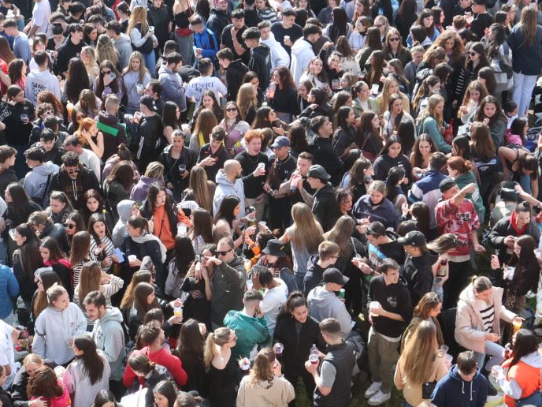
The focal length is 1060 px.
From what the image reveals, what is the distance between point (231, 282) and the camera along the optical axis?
30.0 ft

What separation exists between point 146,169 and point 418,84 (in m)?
3.28

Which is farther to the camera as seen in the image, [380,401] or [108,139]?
[108,139]

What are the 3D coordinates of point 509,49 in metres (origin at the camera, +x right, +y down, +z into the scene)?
(2.85, -1.84, 12.78)

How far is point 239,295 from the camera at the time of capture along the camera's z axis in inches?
363

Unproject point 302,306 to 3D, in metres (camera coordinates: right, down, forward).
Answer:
(0.25, 0.82, 8.38)

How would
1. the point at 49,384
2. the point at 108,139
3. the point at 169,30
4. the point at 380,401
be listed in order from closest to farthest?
1. the point at 49,384
2. the point at 380,401
3. the point at 108,139
4. the point at 169,30

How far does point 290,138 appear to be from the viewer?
434 inches

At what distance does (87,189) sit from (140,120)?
5.00 ft

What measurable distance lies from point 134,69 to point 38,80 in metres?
1.14

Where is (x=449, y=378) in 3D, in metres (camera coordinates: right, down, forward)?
(1.31, 1.29, 7.71)

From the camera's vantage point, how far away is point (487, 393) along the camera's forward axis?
7.87 metres

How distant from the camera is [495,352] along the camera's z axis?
8768 mm

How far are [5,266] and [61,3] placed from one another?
20.4ft

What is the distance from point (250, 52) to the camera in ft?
44.5

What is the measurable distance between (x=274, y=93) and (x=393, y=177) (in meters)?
2.50

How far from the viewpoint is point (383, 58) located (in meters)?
12.5

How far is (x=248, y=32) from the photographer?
13.3m

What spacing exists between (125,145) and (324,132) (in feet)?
7.44

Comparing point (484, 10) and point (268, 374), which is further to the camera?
point (484, 10)

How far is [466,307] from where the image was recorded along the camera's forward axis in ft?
28.3

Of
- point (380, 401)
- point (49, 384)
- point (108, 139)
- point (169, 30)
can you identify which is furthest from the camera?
point (169, 30)

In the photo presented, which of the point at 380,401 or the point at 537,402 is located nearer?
the point at 537,402
